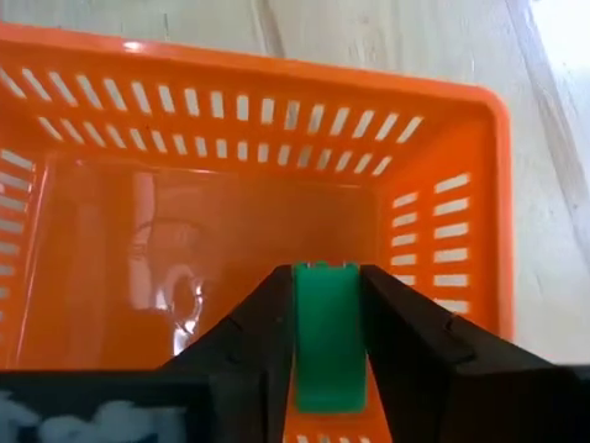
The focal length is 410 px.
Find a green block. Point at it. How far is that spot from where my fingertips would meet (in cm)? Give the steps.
Where the fingertips would meet: pixel (336, 287), depth ≈ 10.9 cm
Green block: pixel (330, 376), depth ≈ 9.6 cm
Ahead = object depth − fingertip depth = 9.6 − 10.9 = -1.3 cm
Right of the fingertips ≈ -0.3 cm
Down from the fingertips ≈ 1.9 cm
Straight-line distance = √(ahead² + right² + down²) = √((-1.3)² + (-0.3)² + 1.9²) = 2.3 cm
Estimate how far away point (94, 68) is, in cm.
9.8
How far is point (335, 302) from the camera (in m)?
0.100
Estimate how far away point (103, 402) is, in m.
0.034
